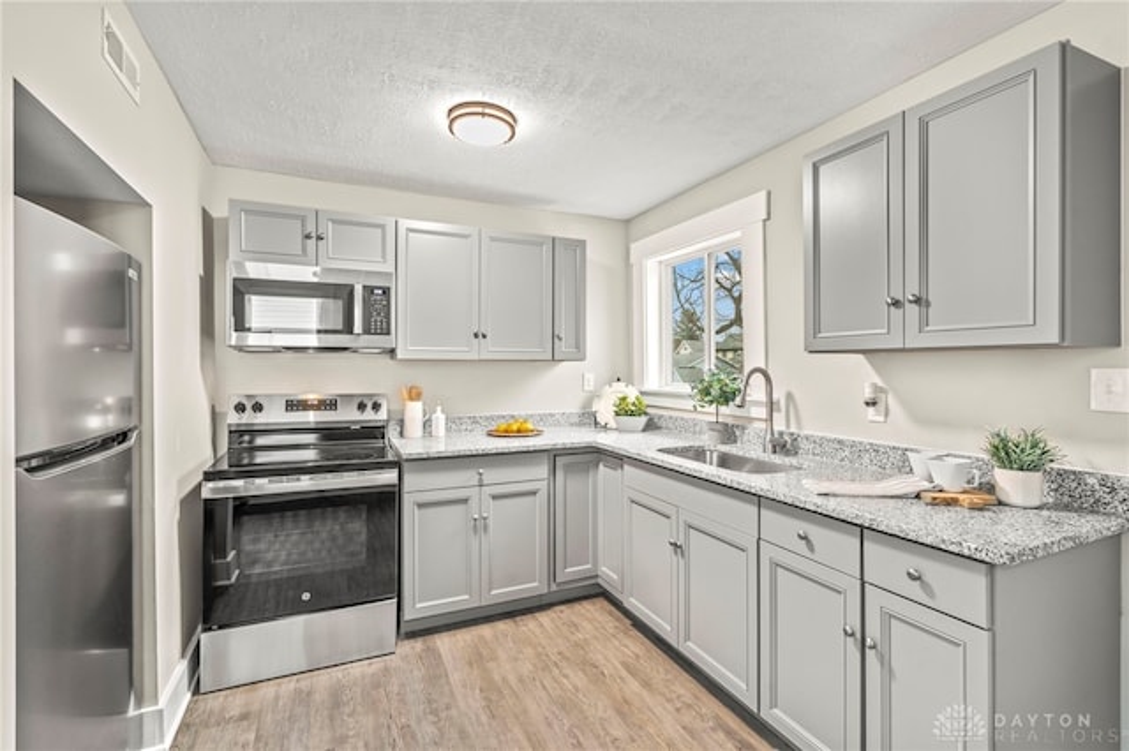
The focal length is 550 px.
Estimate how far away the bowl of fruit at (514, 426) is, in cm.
321.7
